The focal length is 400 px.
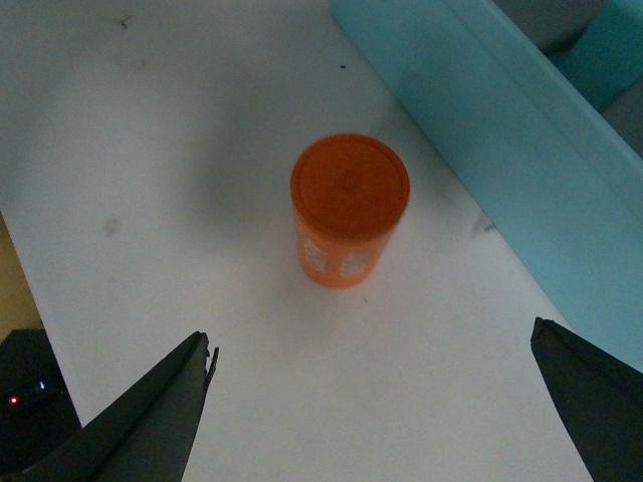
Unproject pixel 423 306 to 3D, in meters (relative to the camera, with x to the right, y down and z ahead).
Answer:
(0.057, 0.034, 0.225)

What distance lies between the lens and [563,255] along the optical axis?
194 millimetres

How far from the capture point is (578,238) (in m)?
0.178

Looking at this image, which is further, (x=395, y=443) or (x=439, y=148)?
(x=439, y=148)

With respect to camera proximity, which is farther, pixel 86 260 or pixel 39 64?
pixel 39 64

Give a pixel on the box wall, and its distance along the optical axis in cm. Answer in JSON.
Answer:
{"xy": [502, 130], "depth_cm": 18.3}

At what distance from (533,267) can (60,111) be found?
305 millimetres

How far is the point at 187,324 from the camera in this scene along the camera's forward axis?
213mm

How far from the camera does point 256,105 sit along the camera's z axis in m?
0.263

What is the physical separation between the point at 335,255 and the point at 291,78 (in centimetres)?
16.3

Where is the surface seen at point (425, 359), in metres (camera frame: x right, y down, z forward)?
(0.056, 0.062, 0.215)

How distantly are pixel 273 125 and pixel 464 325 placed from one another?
16.9 cm

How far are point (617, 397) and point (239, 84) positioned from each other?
26.1 cm

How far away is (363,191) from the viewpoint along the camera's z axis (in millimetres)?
153

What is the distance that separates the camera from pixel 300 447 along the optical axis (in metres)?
0.198

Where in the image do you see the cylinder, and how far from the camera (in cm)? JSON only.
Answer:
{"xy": [349, 206], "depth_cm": 15.0}

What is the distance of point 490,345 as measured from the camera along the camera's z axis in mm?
219

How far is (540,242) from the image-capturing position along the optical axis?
0.205 m

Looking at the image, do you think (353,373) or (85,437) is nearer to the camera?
(85,437)
